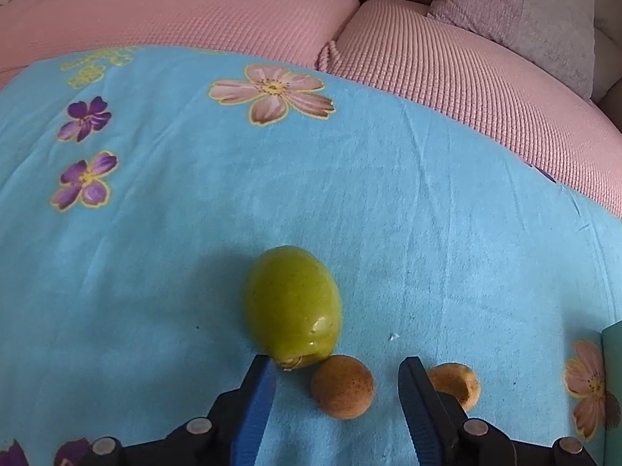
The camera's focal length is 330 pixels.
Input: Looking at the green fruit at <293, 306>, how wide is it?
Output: 38 mm
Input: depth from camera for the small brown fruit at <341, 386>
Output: 120 mm
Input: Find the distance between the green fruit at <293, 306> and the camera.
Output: 119 mm
